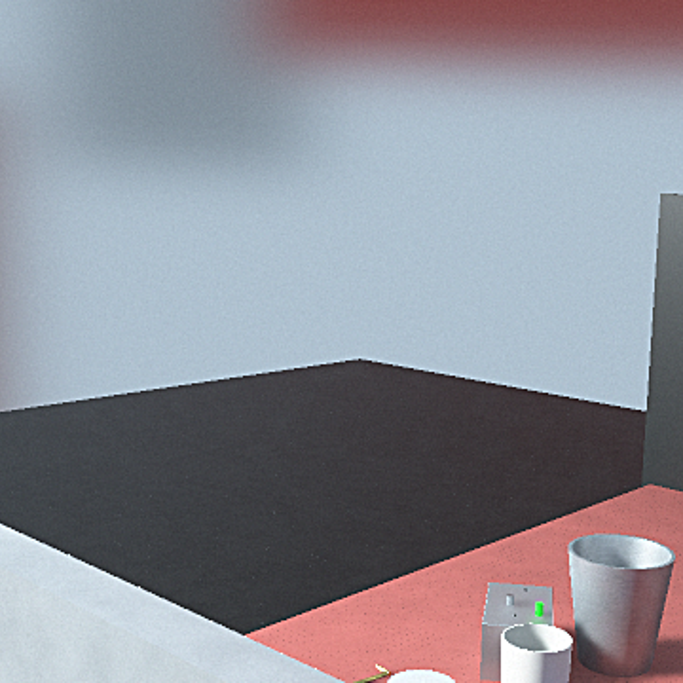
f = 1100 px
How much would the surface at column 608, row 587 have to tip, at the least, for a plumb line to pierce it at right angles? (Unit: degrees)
82 deg
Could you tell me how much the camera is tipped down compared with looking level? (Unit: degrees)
9 deg
